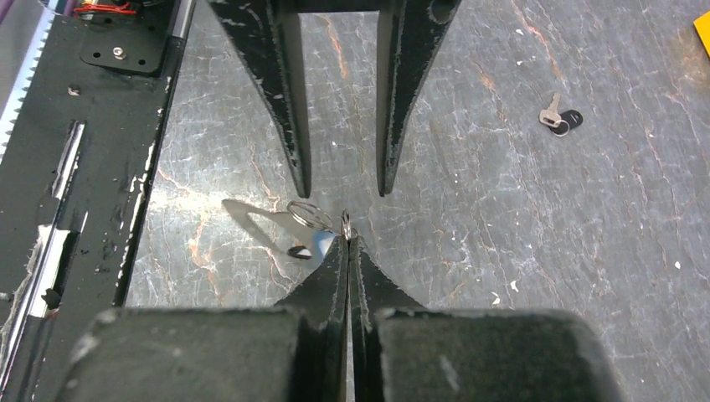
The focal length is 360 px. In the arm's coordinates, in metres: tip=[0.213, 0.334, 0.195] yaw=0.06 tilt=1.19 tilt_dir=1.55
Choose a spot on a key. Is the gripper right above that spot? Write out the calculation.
Key: at (551, 119)
Where the gripper would land: (311, 280)
Offset right in the picture ≈ 0.271 m
Offset up in the picture ≈ 0.187 m
Picture right, in the arm's axes = (cos(yaw), sin(yaw)) = (cos(0.06), sin(0.06)) = (0.998, 0.060)
Picture up, in the arm's axes = (-sin(yaw), cos(yaw)) = (-0.060, 0.998)
Move = offset right · picture right + offset up · picture up = 0.271 · (0.998, 0.060) + 0.187 · (-0.060, 0.998) = (0.259, 0.203) m
New position = tip + move = (0.213, 0.334) + (0.259, 0.203) = (0.472, 0.537) m
Length of the move = √(0.259² + 0.203²) = 0.329 m
Lined up (within 0.02 m)? 0.329 ≥ 0.02, so no
